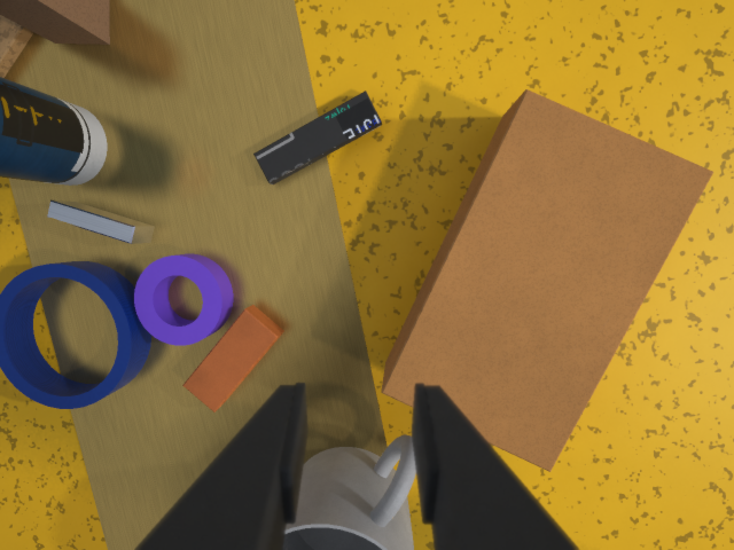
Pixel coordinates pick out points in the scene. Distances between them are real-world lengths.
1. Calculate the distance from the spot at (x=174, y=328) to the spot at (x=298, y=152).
132 millimeters
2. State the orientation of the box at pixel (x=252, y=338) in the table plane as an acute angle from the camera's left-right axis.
50°
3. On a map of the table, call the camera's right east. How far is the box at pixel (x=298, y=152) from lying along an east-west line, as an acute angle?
27°
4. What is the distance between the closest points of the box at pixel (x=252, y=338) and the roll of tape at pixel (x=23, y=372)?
34 millimeters
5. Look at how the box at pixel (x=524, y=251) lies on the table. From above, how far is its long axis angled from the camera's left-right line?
66°
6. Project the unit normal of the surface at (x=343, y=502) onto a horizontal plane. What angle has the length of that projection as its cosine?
3°
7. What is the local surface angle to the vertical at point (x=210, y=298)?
90°
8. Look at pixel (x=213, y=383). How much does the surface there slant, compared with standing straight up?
90°
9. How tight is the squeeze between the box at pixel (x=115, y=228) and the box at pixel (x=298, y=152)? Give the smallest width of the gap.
82 millimeters
